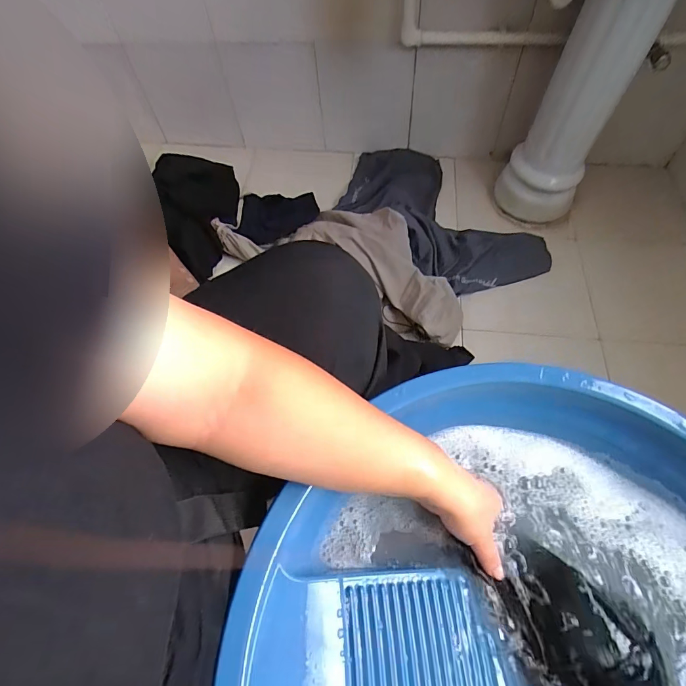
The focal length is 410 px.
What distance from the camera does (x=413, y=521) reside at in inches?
15.67

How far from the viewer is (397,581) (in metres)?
0.36

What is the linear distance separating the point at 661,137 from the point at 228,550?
4.250 feet

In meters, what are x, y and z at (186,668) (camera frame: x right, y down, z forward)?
(-0.099, 0.206, 0.263)

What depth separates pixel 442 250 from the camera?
96.4cm

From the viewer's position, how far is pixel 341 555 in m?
0.38

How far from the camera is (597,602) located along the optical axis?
35.3 cm

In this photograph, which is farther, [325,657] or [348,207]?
[348,207]

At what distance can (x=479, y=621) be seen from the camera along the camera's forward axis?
364mm

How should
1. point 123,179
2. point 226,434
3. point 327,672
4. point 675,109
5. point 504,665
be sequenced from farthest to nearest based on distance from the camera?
point 123,179, point 675,109, point 504,665, point 327,672, point 226,434

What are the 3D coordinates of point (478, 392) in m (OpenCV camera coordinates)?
(0.137, 0.050, 0.408)

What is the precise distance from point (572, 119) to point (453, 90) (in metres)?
0.34

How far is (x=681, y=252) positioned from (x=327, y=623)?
1.14 m

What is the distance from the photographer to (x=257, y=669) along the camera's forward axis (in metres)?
0.30

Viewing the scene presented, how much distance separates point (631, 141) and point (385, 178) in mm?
619

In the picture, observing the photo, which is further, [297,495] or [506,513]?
[506,513]

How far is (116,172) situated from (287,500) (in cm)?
142.8

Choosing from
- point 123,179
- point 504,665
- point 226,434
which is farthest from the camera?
point 123,179

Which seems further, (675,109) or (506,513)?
(675,109)

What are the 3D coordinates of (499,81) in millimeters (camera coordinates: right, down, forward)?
(395, -657, 1005)

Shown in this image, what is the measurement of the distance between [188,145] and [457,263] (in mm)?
967

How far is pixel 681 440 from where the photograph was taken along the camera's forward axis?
373 millimetres

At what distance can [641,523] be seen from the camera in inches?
15.52
